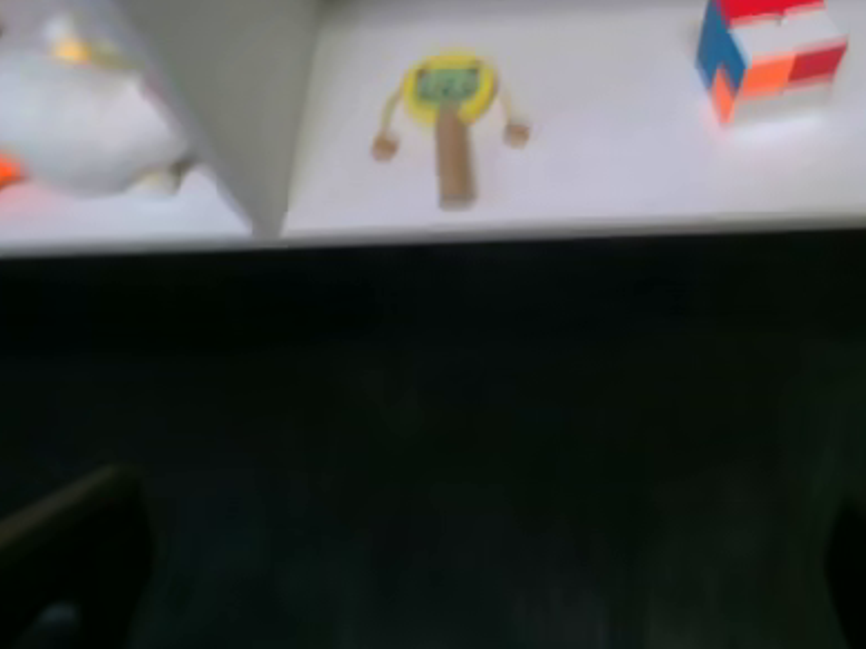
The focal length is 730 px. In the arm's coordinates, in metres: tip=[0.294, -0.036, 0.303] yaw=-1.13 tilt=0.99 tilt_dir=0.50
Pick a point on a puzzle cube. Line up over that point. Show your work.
Puzzle cube: at (773, 41)
Going straight down, the gripper lands at: (556, 607)
Offset right in the image ≈ 0.109 m
Offset up in the image ≈ 0.233 m
Image right, in the arm's axes = (cos(yaw), sin(yaw)) = (cos(-1.13), sin(-1.13)) = (0.427, -0.904)
Image up, in the arm's axes = (-sin(yaw), cos(yaw)) = (0.904, 0.427)
Move = offset right × image right + offset up × image up = 0.109 × (0.427, -0.904) + 0.233 × (0.904, 0.427) = (0.257, 0.001) m
New position = tip + move = (0.294, -0.036) + (0.257, 0.001) = (0.551, -0.035) m
Distance to move = √(0.257² + 0.001²) = 0.257 m
Lined up before moving (within 0.02 m)? 0.257 ≥ 0.02, so no
